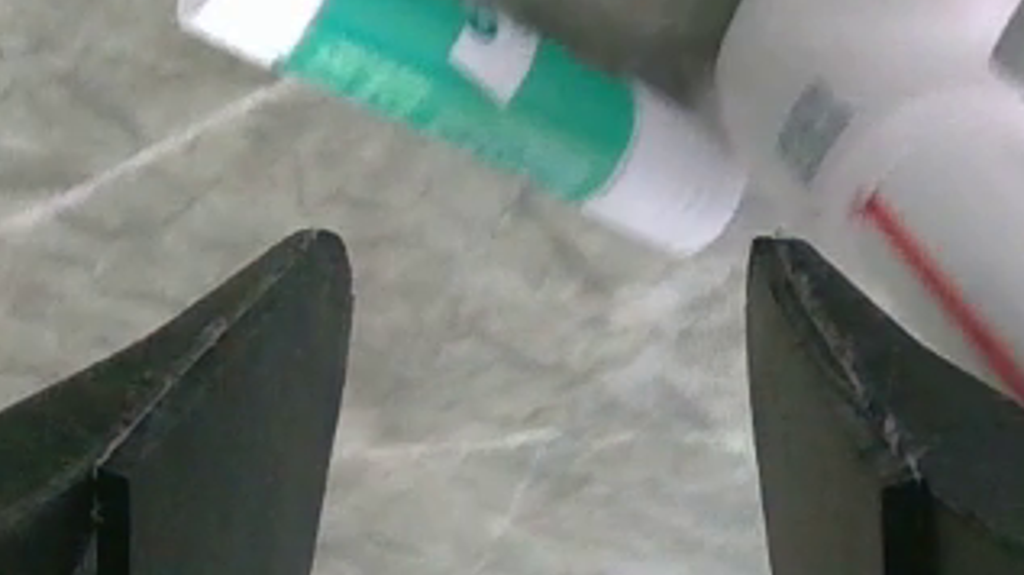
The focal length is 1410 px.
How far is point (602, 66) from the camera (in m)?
0.207
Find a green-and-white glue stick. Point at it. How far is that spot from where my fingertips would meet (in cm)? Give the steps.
Where the fingertips would meet: at (545, 267), depth ≈ 14.9 cm
Green-and-white glue stick: at (314, 1), depth ≈ 16.8 cm
Ahead = object depth - fingertip depth = 16.8 - 14.9 = 1.9 cm
Right of the fingertips ≈ -2.8 cm
Down from the fingertips ≈ -2.9 cm
Distance = √(ahead² + right² + down²) = √(1.9² + (-2.8)² + (-2.9)²) = 4.5 cm
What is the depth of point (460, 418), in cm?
23.3
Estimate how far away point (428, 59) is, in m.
0.176
